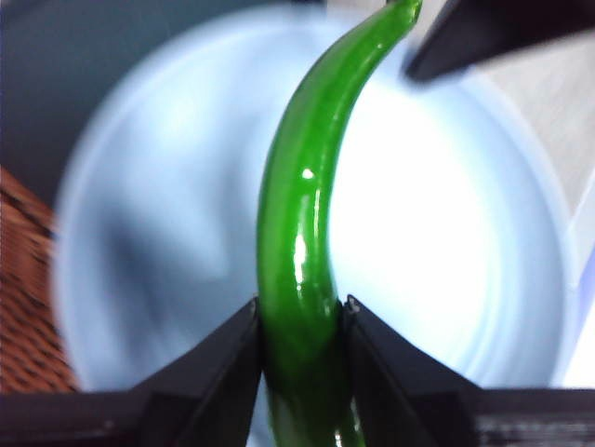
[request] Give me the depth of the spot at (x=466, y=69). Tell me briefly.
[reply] It's roughly 6.6 inches from the lens.
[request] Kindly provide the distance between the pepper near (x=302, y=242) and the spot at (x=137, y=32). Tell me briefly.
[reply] Approximately 9.5 inches.
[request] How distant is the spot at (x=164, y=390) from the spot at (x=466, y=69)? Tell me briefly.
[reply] I get 6.1 inches.
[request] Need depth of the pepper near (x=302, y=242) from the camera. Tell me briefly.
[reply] The camera is 4.5 inches from the pepper near (x=302, y=242).
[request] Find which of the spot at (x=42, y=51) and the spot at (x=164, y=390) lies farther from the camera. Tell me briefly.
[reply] The spot at (x=42, y=51) is the farther one.
